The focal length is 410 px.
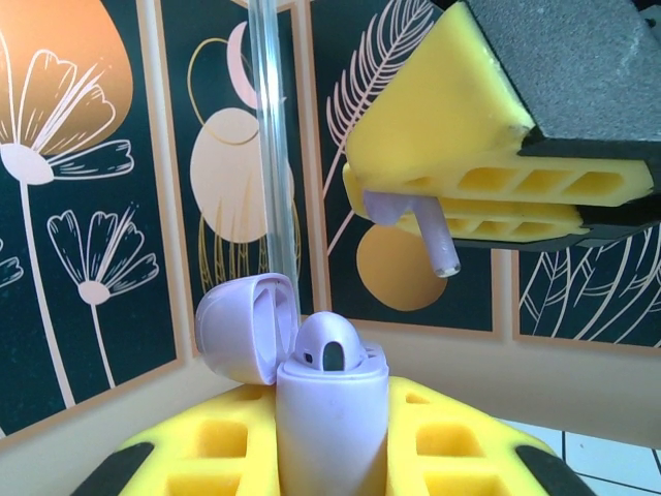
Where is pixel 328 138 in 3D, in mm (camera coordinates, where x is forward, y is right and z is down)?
(782, 1, -213)

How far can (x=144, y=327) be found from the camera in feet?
1.948

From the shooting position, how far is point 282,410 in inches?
2.66

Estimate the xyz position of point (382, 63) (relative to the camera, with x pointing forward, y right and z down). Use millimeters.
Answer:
(709, 94, -325)

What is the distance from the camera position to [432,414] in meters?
0.072

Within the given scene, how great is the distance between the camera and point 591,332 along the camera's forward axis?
1.992 feet

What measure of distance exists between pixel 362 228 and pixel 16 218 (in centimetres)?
52.5

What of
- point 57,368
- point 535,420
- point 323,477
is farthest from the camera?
point 535,420

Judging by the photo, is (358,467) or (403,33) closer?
(358,467)

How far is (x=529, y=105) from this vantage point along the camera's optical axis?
74 millimetres

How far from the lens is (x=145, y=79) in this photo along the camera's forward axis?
1.951 ft

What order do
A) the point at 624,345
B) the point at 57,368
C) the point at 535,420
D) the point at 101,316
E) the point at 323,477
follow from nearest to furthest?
the point at 323,477 → the point at 57,368 → the point at 101,316 → the point at 624,345 → the point at 535,420

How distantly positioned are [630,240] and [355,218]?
430mm

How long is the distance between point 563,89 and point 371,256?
70.1cm

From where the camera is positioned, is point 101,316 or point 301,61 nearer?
point 101,316

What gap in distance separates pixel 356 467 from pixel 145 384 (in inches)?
24.27

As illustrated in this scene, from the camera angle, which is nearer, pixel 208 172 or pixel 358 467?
pixel 358 467

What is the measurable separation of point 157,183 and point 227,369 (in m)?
0.602

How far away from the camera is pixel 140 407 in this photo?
58.7 cm

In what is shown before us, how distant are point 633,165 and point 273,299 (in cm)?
7.6

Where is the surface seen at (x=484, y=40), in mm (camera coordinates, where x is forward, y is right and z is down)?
(79, 30, -41)

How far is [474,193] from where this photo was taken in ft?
0.309

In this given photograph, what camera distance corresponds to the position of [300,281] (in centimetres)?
86.3
